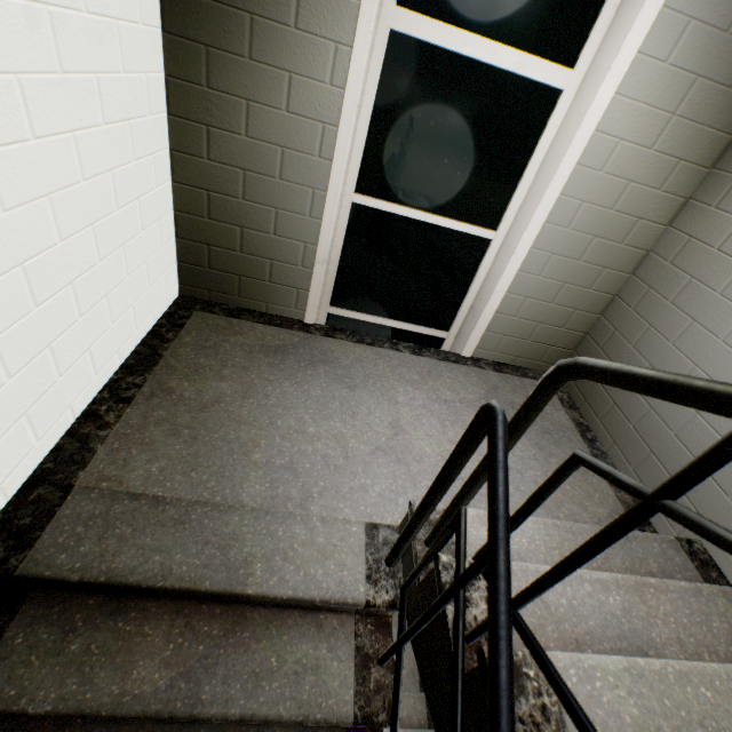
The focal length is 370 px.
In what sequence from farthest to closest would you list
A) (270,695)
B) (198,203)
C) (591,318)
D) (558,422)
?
(591,318) > (558,422) > (198,203) > (270,695)

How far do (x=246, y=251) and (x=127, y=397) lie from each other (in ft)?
3.77

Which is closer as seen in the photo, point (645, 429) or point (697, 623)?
point (697, 623)

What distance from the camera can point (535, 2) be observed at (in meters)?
1.81

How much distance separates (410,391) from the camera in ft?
7.88

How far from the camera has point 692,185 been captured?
7.11 ft

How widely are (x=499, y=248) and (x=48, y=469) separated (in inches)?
108

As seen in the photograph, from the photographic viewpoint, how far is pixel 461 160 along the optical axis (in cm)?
224

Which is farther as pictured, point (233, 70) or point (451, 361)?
point (451, 361)

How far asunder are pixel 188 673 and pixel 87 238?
5.46 feet

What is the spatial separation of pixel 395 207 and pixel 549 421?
5.87 ft

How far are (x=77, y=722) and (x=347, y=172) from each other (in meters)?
2.69

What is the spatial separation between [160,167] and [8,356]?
1290 millimetres

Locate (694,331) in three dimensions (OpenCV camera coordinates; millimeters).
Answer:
(1814, -192, 2020)

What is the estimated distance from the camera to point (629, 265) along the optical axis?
2477 millimetres

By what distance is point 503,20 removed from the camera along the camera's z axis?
1.85 m

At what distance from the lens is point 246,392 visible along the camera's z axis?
6.66 ft

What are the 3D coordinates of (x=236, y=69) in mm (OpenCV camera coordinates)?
(-644, -1472, 1815)

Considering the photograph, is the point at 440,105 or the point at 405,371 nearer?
the point at 440,105

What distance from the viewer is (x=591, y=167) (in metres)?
2.10

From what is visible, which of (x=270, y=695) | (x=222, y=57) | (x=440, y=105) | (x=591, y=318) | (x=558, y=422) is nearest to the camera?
(x=270, y=695)

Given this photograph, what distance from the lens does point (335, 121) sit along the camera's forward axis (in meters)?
1.96

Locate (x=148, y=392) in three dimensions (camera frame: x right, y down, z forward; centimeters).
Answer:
(-111, 14, 186)
